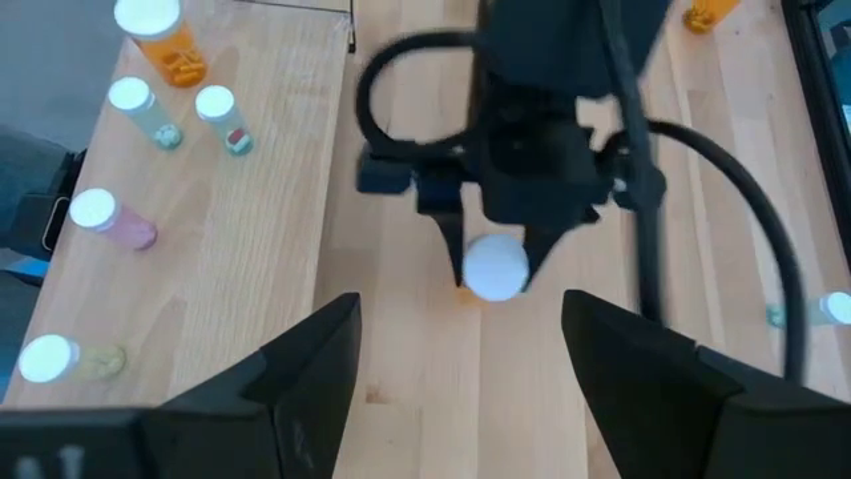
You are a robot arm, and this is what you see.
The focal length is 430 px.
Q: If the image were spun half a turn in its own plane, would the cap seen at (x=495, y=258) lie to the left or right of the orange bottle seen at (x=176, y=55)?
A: left
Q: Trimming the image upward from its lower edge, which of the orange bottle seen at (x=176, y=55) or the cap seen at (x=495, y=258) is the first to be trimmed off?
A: the cap
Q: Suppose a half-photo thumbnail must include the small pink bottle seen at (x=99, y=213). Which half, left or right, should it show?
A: left
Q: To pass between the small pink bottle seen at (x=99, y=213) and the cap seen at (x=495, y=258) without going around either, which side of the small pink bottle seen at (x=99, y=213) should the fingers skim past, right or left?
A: right
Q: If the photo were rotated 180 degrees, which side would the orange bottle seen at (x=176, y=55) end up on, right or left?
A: right
